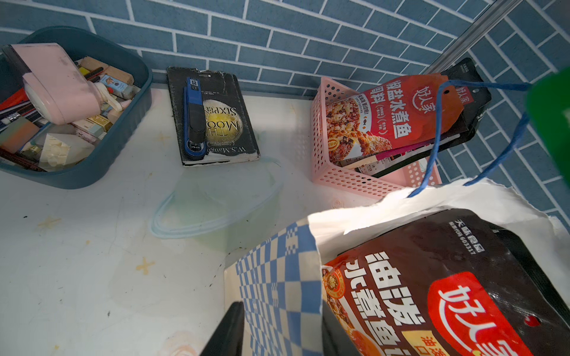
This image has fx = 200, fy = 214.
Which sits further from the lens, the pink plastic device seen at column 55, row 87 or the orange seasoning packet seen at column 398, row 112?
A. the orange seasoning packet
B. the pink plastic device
A. the orange seasoning packet
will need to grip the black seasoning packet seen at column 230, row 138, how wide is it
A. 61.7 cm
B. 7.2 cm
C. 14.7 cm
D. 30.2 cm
C. 14.7 cm
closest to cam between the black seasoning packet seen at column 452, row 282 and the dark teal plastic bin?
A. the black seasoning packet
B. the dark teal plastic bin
A. the black seasoning packet
